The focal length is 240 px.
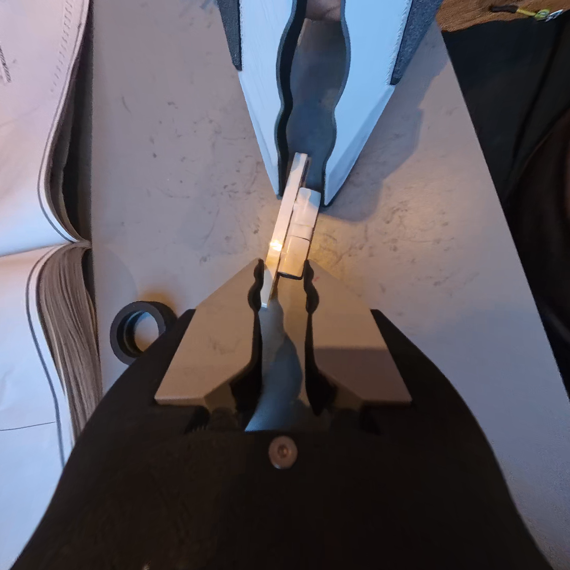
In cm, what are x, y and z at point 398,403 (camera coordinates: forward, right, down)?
(6.3, 3.0, 3.1)

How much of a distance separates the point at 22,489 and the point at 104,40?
0.342 meters

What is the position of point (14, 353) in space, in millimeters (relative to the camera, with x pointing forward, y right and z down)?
(147, -166, 42)

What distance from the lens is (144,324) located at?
17.1 cm

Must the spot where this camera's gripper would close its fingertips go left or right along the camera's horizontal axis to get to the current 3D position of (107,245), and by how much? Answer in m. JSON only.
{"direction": "left", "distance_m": 0.135}

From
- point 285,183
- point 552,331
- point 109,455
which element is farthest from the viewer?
point 552,331

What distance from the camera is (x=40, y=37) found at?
0.698ft

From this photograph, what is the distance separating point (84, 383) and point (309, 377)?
0.557 ft

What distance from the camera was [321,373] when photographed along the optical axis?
70mm

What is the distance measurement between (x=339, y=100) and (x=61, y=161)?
200 mm

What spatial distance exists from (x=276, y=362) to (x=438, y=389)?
0.101 m

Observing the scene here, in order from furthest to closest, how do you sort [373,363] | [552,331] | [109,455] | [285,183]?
[552,331], [285,183], [373,363], [109,455]

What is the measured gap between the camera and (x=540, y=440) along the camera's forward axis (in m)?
0.124

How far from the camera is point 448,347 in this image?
0.448 ft

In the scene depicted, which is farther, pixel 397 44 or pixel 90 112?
pixel 90 112

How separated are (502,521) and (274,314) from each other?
12.4 cm

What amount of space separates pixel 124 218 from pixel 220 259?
86mm

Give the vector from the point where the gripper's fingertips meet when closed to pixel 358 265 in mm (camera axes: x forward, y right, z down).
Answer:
(-2, 46, 3)

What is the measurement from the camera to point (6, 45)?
0.720 feet

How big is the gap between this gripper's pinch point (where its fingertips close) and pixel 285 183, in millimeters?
54

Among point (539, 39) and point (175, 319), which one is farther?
point (539, 39)

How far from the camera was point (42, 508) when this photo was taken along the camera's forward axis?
0.152m

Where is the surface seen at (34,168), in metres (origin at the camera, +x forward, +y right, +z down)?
(0.167, -0.175, -0.081)

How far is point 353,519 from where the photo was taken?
41mm

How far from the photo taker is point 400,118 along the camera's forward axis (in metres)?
0.154

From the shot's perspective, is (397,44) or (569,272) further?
(569,272)

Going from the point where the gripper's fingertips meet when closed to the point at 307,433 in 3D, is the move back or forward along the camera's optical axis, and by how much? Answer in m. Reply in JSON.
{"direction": "back", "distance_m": 0.100}
